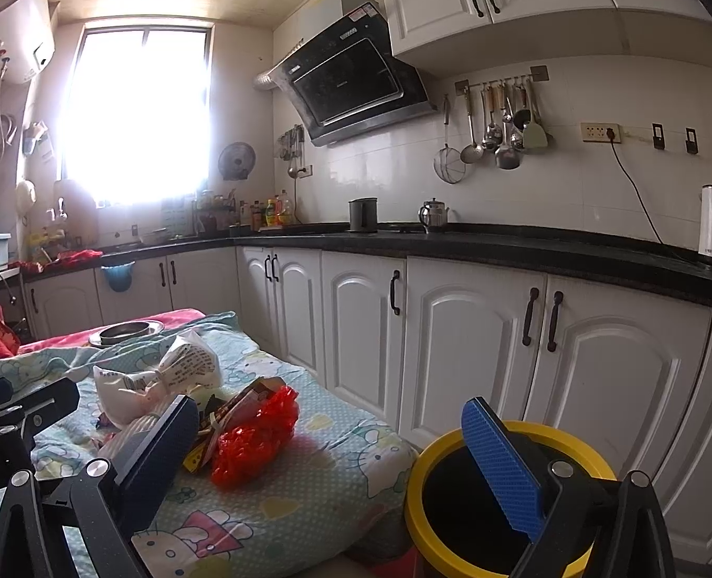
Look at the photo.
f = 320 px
distance from camera to the yellow-rimmed black bin seen at (x=460, y=509)? Reply in plain English.
The depth of the yellow-rimmed black bin seen at (x=460, y=509) is 15.2 inches.

Can you tell me whether the spot at (x=262, y=54) or the spot at (x=561, y=341) is closer to the camera? Reply in plain English.
Between the spot at (x=262, y=54) and the spot at (x=561, y=341), the one more in the foreground is the spot at (x=561, y=341).

How far off is the spot at (x=305, y=170) from the spot at (x=561, y=341)? Reply in plain English.
In the real scene, the spot at (x=561, y=341) and the spot at (x=305, y=170) are separated by 76.6 inches, point to point.

Camera-wise, the spot at (x=419, y=152) or the spot at (x=107, y=410), which is closer? Reply in plain English.
Looking at the spot at (x=419, y=152) and the spot at (x=107, y=410), what sits nearer the lens is the spot at (x=107, y=410).

What's the z-distance of the spot at (x=126, y=386) from the camera? Reply in plain English.
The estimated depth of the spot at (x=126, y=386) from the camera is 10.1 inches.

Is the spot at (x=391, y=200) nearer than 200 inches to the camera or not? Reply YES or NO.
YES.

